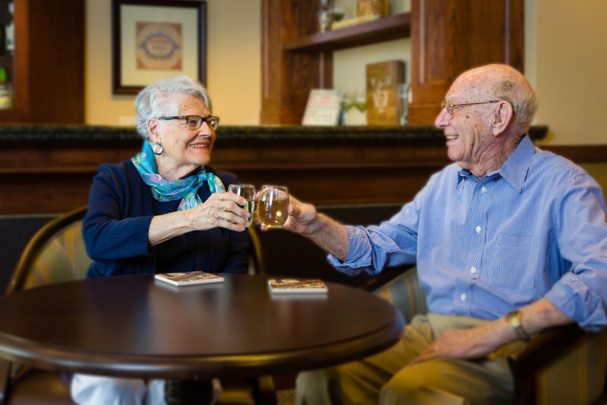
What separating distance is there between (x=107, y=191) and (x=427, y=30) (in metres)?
1.91

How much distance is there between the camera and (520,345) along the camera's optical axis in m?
1.82

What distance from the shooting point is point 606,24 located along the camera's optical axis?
11.1 ft

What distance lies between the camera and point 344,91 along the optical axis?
15.9ft

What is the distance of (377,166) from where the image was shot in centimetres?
309

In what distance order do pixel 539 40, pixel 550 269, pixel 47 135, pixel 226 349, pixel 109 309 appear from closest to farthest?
1. pixel 226 349
2. pixel 109 309
3. pixel 550 269
4. pixel 47 135
5. pixel 539 40

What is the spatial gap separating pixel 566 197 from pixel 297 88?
3435 mm

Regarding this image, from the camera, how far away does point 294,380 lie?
119 inches

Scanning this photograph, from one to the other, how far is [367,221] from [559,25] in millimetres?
1272

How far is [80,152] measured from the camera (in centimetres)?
265

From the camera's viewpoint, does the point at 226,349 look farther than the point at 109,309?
No

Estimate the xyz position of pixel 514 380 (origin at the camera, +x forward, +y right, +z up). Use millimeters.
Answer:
(1523, 448, -379)

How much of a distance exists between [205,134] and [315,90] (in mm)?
2863

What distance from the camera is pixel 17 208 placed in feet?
8.57

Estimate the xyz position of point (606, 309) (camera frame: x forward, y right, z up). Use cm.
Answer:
(164, 69, -24)

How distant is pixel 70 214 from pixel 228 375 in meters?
1.24

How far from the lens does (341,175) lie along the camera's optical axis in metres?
3.07

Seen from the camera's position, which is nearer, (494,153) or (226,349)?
(226,349)

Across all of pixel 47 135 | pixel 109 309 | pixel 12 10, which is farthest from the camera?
pixel 12 10

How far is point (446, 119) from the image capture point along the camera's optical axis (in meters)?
2.03

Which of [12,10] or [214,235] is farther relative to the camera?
[12,10]

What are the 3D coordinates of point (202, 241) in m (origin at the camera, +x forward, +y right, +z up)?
(2.05, -0.29, -0.11)

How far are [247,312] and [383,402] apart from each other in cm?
45
